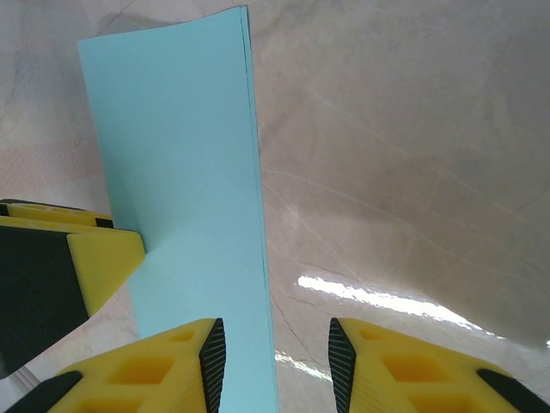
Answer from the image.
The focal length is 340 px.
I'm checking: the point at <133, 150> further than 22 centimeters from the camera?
No.
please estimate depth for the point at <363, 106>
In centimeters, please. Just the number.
9.4
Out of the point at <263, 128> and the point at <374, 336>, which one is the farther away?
point at <263, 128>
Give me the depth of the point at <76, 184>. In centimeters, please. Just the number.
22.1
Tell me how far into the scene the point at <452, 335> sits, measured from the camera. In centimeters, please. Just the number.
9.7
